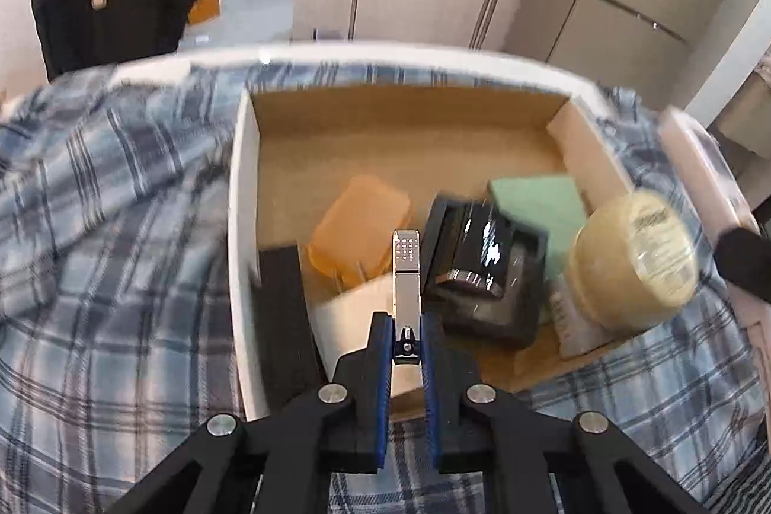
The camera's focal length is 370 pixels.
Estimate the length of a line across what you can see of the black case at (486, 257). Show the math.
Physical size ≈ 6.4 cm
Edge pixels: (466, 335), (500, 208)
Size in pixels = √((500 - 466)² + (335 - 208)²) = 131 px
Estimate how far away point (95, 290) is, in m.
0.15
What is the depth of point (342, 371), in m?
0.09
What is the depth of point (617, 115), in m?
0.35
